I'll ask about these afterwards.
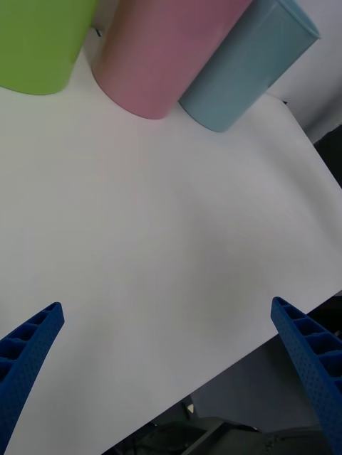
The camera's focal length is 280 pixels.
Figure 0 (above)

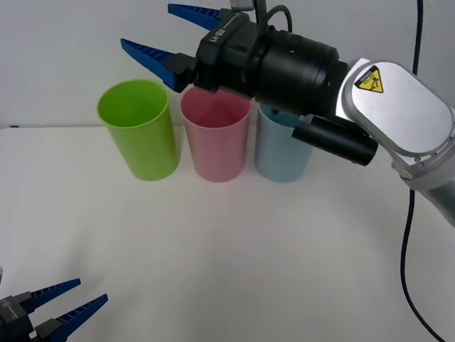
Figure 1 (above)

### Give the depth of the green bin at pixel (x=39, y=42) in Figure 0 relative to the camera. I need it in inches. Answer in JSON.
{"value_in": 11.3}

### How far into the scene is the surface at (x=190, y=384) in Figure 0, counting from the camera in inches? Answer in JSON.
{"value_in": 10.2}

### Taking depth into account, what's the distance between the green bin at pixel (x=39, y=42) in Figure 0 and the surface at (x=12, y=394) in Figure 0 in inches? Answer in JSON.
{"value_in": 12.9}

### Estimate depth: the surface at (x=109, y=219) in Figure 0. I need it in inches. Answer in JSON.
{"value_in": 12.0}

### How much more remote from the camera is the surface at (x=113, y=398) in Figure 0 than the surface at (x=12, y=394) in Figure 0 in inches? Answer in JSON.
{"value_in": 4.8}

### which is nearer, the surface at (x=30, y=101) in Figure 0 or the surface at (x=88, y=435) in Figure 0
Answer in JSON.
{"value": "surface at (x=88, y=435) in Figure 0"}

